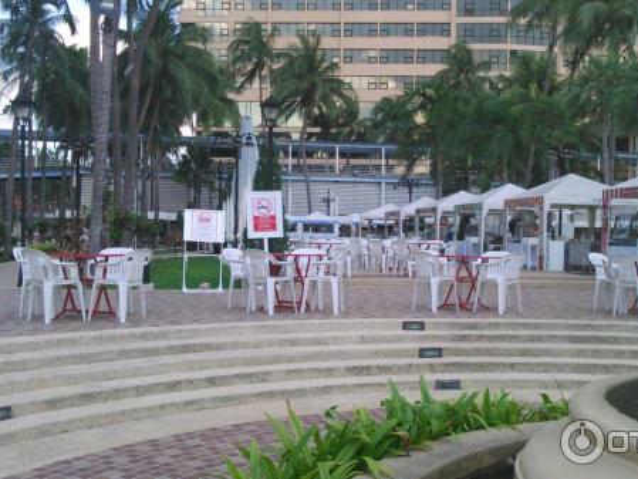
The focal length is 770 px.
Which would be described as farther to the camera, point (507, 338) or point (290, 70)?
point (290, 70)

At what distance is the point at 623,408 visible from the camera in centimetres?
447

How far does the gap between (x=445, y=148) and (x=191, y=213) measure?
23986 millimetres

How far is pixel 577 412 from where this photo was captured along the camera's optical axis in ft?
14.5

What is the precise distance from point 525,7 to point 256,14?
37.2m

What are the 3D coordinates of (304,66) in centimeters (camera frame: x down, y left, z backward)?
(-1143, 93, -5054)

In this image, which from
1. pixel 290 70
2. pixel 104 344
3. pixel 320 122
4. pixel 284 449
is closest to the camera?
pixel 284 449

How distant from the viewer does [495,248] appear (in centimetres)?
2270

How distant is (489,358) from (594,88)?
2568 cm

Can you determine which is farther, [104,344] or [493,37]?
[493,37]

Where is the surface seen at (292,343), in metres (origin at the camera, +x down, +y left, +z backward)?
(1.18, 0.31, -8.70)

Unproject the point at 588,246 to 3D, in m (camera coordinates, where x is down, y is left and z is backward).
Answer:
(0.19, -7.20, -20.17)

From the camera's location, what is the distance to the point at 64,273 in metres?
10.4

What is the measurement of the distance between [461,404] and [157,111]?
36030 millimetres

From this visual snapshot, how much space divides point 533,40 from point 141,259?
62.6m

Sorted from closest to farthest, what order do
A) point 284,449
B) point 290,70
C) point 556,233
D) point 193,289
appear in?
point 284,449
point 193,289
point 556,233
point 290,70

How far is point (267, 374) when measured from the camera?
25.5 ft

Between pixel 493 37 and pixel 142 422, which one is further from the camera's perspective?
pixel 493 37

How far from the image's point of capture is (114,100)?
24.2 metres

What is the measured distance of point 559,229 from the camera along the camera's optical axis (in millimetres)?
29585

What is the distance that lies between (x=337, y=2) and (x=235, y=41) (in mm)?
18002

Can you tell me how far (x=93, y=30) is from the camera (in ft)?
56.8

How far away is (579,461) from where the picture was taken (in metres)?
4.02
